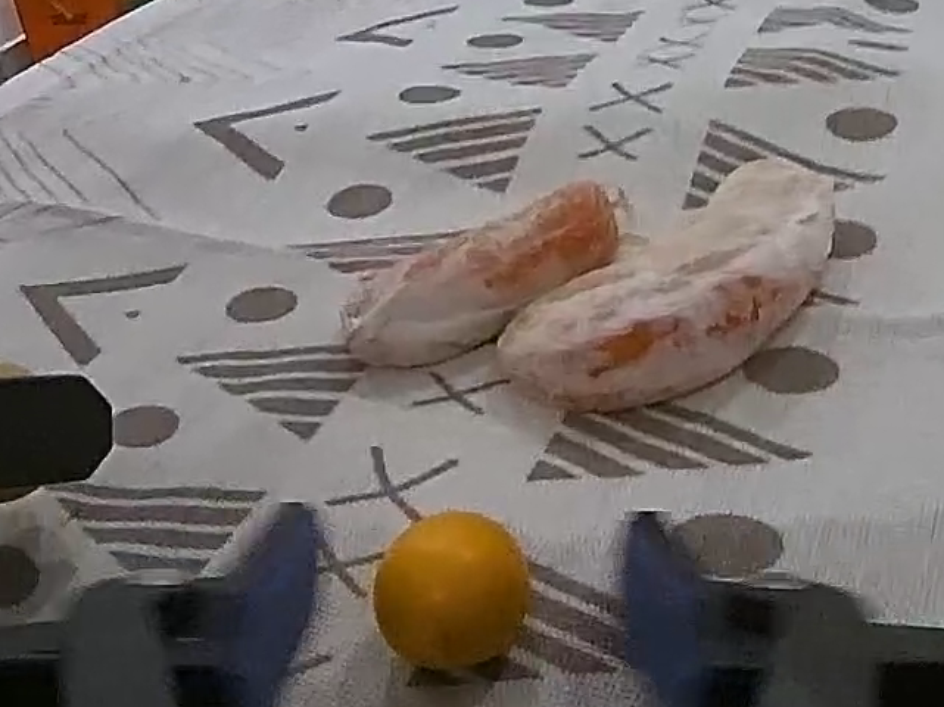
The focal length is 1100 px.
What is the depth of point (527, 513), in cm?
19.0
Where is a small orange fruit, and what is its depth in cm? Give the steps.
Pixel: (451, 588)
Opposite edges: (452, 511), (452, 678)
Span in pixels = 678 - 511 = 167 px
Actual span ≈ 2.6 cm
Depth = focal length * actual span / span in pixels = 1100 * 2.6 / 167 = 17.1 cm
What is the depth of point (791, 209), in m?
0.23
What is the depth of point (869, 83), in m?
0.29
